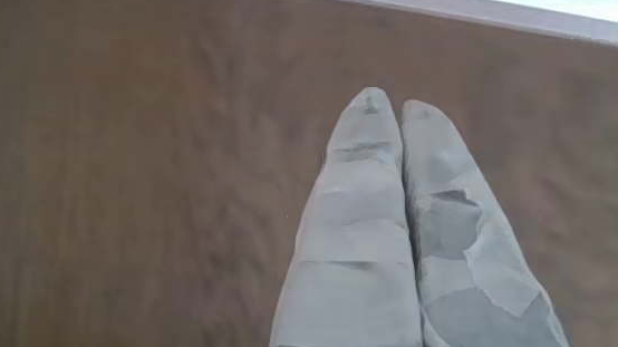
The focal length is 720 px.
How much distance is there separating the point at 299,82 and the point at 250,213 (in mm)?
105

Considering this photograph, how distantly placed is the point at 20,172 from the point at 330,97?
230 millimetres

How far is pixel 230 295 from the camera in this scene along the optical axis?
55.1cm

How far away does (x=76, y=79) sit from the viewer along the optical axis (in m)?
0.512

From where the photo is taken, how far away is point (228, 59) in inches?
20.39

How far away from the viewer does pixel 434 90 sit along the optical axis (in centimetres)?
53.4

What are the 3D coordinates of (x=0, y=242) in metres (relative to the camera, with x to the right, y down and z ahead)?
(-0.225, 0.050, 0.528)

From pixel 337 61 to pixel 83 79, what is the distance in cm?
18.2

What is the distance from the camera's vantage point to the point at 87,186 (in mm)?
526

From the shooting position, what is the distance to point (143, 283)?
1.782 feet

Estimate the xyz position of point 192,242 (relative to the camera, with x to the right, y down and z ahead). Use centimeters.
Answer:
(-8.7, 5.2, 54.1)

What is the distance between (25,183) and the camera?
20.55 inches

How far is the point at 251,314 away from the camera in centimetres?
55.4

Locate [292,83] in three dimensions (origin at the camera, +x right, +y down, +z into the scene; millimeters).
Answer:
(-12, -66, 524)

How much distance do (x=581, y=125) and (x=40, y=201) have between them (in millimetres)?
410

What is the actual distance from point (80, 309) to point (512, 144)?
35.0 centimetres

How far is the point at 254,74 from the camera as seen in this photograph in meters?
0.521

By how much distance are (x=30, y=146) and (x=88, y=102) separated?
53 mm
